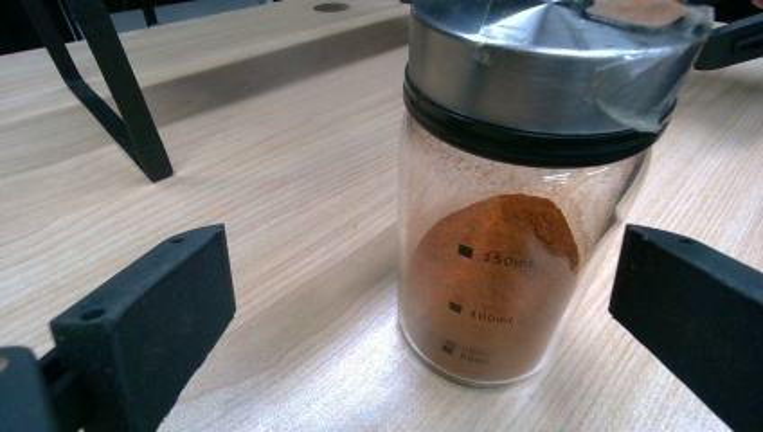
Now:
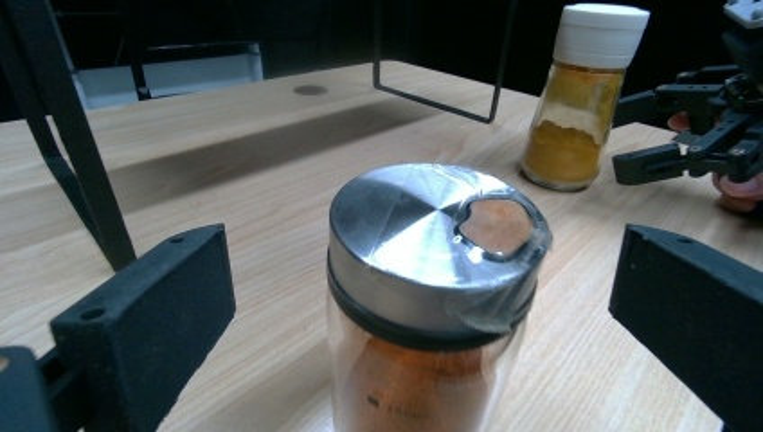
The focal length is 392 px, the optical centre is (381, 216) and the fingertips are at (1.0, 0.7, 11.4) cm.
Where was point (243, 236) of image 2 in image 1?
[278, 144]
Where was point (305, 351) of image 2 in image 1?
[357, 247]
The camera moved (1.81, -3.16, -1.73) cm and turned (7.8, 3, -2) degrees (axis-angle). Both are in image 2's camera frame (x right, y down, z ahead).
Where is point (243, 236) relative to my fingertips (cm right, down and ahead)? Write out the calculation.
Match in image 1: (278, 144)
Lens distortion: small
Without the rotation = (278, 144) rotated by (-7.8, -3, 2) degrees = (259, 194)
Disparity in y = 194 - 236 = -42 px
Pixels from centre = 194 - 216 = -22 px
Depth = (focal length * move down - pixels from centre * move ahead) / disparity = (392 * (-3.16) - (-22) * (-1.73)) / (-42) = (-1238.72 - 38.06) / (-42) = -1276.78 / (-42) = 30.4 cm
Right of the camera = (x - centre x) * depth / focal length = (243 - 381) * 30.4 / 392 = -10.7 cm
Down from the camera = (y - centre y) * depth / focal length = (236 - 216) * 30.4 / 392 = 1.6 cm
From the fingertips = (right, down, depth) - fingertips = (-10.7, 1.6, 30.4) - (1.0, 0.7, 11.4) = (-11.7, 0.9, 19.0) cm
Between the fingers? no
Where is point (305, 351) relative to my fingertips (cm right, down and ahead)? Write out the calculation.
Match in image 1: (357, 247)
Lens distortion: small
Without the rotation = (357, 247) rotated by (-7.8, -3, 2) degrees = (334, 301)
Disparity in y = 301 - 351 = -50 px
Pixels from centre = 301 - 216 = 85 px
Depth = (focal length * move down - pixels from centre * move ahead) / disparity = (392 * (-3.16) - 85 * (-1.73)) / (-50) = (-1238.72 - (-147.05)) / (-50) = -1091.67 / (-50) = 21.8 cm
Right of the camera = (x - centre x) * depth / focal length = (305 - 381) * 21.8 / 392 = -4.2 cm
Down from the camera = (y - centre y) * depth / focal length = (351 - 216) * 21.8 / 392 = 7.5 cm
From the fingertips = (right, down, depth) - fingertips = (-4.2, 7.5, 21.8) - (1.0, 0.7, 11.4) = (-5.2, 6.8, 10.4) cm
Between the fingers? no
